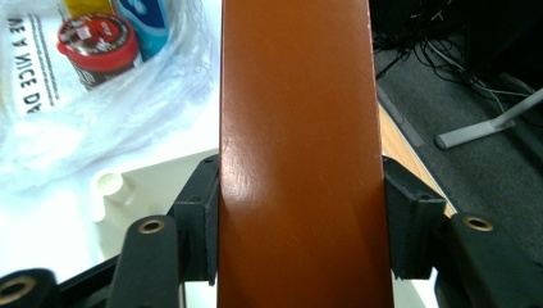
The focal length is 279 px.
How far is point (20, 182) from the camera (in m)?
0.221
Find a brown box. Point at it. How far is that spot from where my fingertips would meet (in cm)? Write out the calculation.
Where the fingertips would meet: pixel (292, 170), depth ≈ 11.2 cm
Brown box: pixel (298, 154), depth ≈ 8.3 cm
Forward = object depth − fingertip depth = 8.3 − 11.2 = -2.9 cm
Right of the fingertips ≈ -0.1 cm
Down from the fingertips ≈ -0.6 cm
Total distance = √(forward² + right² + down²) = √((-2.9)² + (-0.1)² + (-0.6)²) = 3.0 cm
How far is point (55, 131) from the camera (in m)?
0.229
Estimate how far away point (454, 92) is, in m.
1.489
